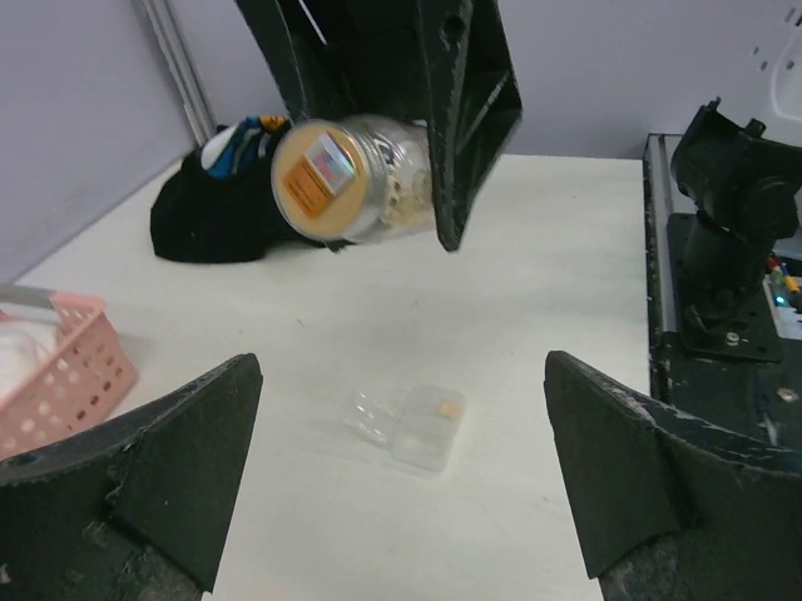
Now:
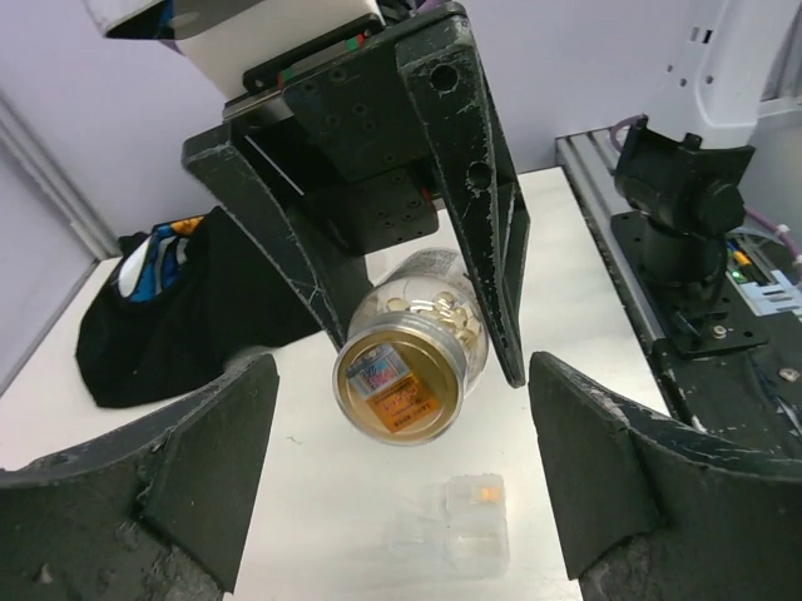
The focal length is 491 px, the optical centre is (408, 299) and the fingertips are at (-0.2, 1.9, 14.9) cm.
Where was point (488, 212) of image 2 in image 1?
[453, 66]
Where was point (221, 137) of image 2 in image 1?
out of view
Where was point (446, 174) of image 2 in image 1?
[425, 21]
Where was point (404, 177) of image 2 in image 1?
[410, 41]
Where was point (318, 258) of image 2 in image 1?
[312, 89]
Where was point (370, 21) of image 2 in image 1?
out of view
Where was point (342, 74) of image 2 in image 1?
out of view
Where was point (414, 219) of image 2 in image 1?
[418, 96]
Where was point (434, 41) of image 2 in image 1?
out of view
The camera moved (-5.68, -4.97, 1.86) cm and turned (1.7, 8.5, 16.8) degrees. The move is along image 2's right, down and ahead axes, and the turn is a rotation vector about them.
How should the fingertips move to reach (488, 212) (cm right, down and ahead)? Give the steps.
Match in image 1: (453, 66)
Lens distortion: small
With the camera's turn undone = (453, 66) rotated by (-1.7, -8.5, -16.8) degrees = (314, 89)
Shift in x = 314 - 488 = -174 px
Pixels from centre = 314 - 408 = -94 px
Depth = (focal length * move right - pixels from centre * move ahead) / shift = (491 * (-5.68) - (-94) * 1.86) / (-174) = (-2788.88 - (-174.84)) / (-174) = -2614.04 / (-174) = 15.0 cm
Right of the camera = (x - centre x) * depth / focal length = (488 - 408) * 15.0 / 491 = 2.4 cm
Down from the camera = (y - centre y) * depth / focal length = (212 - 299) * 15.0 / 491 = -2.7 cm
Offset = (right, down, depth) - fingertips = (2.4, -2.7, 15.0) - (-0.2, 1.9, 14.9) = (2.6, -4.6, 0.1) cm
Between the fingers? no
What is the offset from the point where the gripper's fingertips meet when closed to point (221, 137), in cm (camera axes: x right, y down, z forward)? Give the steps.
Match in image 1: out of view, so can't triangulate
Estimated depth ≈ 15.2 cm
Right of the camera = (x - centre x) * depth / focal length = (221 - 408) * 15.2 / 491 = -5.8 cm
Down from the camera = (y - centre y) * depth / focal length = (137 - 299) * 15.2 / 491 = -5.0 cm
Offset = (right, down, depth) - fingertips = (-5.8, -5.0, 15.2) - (-0.2, 1.9, 14.9) = (-5.6, -6.9, 0.3) cm
Between the fingers? no
